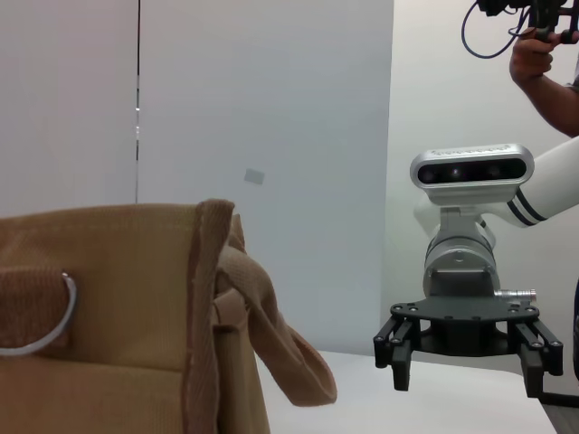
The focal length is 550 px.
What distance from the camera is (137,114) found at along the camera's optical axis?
3.086ft

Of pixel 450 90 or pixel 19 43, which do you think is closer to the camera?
pixel 19 43

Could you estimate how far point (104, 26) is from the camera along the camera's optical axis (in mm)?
868

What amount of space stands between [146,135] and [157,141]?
24mm

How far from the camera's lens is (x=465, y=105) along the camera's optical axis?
2.235m

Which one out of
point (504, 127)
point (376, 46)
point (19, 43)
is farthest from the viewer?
point (504, 127)

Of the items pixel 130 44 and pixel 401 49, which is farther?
pixel 401 49

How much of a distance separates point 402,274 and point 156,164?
1636 millimetres

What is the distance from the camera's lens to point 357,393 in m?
0.693

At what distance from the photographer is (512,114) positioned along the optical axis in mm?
2199

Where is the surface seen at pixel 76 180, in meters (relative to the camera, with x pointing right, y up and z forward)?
(-0.301, 0.058, 0.807)

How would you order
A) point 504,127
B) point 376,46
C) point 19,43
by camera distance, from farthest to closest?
point 504,127 → point 376,46 → point 19,43

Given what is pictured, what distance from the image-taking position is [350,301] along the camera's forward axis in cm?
84.8

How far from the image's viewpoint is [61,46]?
2.523 feet

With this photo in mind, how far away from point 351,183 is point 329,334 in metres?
0.237

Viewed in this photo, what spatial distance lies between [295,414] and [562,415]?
7.167ft

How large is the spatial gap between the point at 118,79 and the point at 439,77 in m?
1.667

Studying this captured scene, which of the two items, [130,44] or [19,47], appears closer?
[19,47]

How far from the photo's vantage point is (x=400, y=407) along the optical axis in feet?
2.162

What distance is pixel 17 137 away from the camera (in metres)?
0.690

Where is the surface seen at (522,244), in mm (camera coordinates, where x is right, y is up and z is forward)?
(1006, -104, 2343)

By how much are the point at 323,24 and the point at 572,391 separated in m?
2.309

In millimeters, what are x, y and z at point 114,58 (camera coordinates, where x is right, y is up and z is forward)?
(-273, 261, 896)
